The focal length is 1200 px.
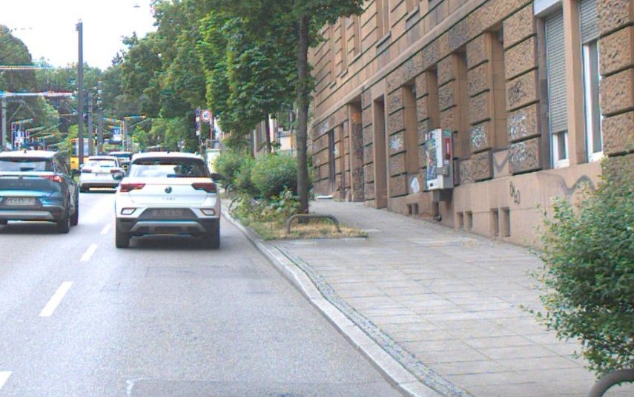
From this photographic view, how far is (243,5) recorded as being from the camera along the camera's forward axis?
74.2 ft

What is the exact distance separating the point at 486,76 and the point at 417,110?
665 cm

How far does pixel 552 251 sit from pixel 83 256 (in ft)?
42.5

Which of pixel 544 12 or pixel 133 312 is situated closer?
pixel 133 312

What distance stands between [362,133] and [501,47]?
14.1 metres

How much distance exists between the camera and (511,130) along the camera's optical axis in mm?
18252

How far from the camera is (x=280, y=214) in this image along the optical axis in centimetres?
2131

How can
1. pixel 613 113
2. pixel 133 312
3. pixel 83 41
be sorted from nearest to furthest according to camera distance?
pixel 133 312 → pixel 613 113 → pixel 83 41

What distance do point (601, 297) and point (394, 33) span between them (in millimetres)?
22094

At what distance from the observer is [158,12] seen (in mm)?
66674

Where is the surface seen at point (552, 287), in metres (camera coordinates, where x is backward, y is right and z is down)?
(-6.20, 1.18, 0.42)

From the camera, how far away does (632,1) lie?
13694 millimetres

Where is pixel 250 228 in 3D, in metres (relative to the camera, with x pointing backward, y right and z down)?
(-23.49, -1.30, 0.55)

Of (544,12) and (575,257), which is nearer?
(575,257)

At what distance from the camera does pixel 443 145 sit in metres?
21.6

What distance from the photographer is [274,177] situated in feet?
72.9

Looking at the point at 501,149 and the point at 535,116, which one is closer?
the point at 535,116

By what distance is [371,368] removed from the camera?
9.04 meters

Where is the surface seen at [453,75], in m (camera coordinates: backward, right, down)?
(-21.79, 2.43, -2.12)

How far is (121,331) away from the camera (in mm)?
10475

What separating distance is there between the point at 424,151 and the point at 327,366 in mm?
15537

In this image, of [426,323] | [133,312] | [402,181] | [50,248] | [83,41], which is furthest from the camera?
[83,41]

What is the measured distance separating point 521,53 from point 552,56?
0.83 meters
